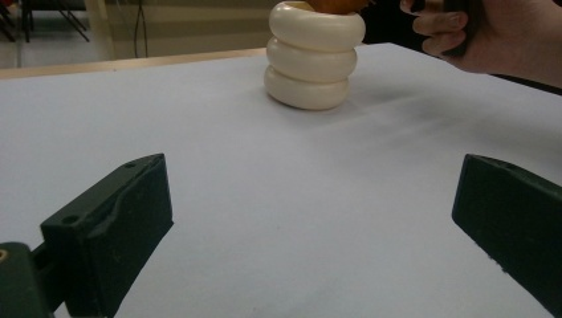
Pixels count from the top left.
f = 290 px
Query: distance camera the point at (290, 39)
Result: about 28.8 centimetres
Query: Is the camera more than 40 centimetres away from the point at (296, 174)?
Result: nope
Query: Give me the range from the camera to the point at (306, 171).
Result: about 23.7 centimetres
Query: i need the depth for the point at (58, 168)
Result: about 20.6 centimetres
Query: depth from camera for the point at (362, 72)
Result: about 47.2 centimetres
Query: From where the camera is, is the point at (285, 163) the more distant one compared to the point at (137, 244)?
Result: yep
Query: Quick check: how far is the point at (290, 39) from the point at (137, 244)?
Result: about 26.3 centimetres
